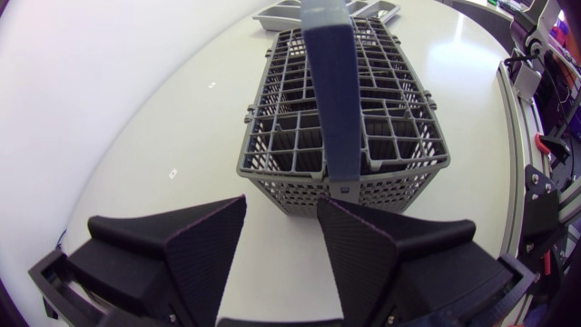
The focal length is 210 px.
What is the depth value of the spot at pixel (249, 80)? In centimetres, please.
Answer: 41.9 centimetres
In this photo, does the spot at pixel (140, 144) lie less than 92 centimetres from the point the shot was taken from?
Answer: Yes
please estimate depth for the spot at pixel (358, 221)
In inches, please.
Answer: 2.4 inches
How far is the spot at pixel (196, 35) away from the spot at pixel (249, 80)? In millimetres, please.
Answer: 406 millimetres
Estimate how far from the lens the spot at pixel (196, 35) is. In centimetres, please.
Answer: 61.8 centimetres
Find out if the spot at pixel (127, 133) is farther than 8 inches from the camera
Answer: Yes
